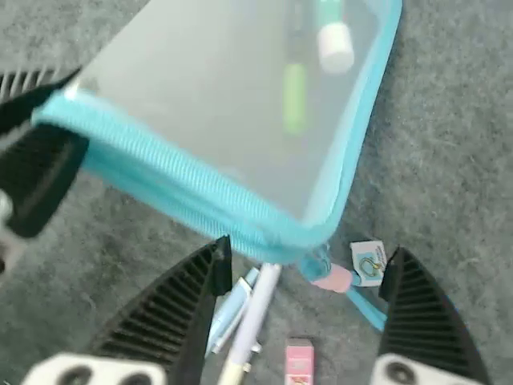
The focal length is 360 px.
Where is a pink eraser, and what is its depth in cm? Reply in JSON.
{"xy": [298, 357], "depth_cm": 22.3}
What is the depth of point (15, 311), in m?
0.23
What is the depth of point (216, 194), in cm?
14.3
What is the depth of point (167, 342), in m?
0.08
